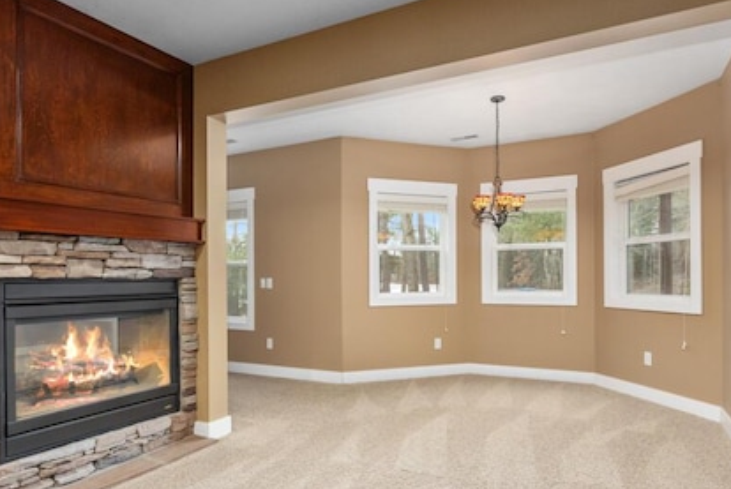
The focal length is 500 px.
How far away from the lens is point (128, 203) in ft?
11.1

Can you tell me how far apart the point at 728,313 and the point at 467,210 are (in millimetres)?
2956

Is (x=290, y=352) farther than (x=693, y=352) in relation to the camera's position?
Yes

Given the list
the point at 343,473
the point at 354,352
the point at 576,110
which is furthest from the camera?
the point at 354,352

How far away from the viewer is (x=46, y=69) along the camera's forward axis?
3004 mm

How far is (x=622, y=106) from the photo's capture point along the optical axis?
443cm

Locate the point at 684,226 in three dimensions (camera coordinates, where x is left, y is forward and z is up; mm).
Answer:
(-2780, 4144, 150)

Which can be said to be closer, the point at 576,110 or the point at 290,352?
the point at 576,110

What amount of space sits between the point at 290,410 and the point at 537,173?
3597 millimetres

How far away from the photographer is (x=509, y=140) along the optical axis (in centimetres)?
556

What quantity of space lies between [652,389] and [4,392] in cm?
480

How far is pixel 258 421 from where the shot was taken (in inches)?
161

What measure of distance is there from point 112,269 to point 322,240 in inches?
103

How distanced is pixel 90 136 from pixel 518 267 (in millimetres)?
4279

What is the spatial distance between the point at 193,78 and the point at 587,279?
164 inches

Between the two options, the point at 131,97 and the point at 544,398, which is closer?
the point at 131,97

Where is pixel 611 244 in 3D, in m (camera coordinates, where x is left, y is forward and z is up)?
(-2.49, 4.85, -0.01)

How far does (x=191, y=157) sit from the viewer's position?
12.6 feet

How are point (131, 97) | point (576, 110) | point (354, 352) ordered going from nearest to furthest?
1. point (131, 97)
2. point (576, 110)
3. point (354, 352)

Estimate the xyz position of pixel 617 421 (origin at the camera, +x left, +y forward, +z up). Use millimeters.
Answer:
(-2040, 3787, -1428)

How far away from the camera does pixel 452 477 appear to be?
9.28 feet

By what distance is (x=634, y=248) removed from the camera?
4.72 m

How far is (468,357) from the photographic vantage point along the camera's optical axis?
579 centimetres
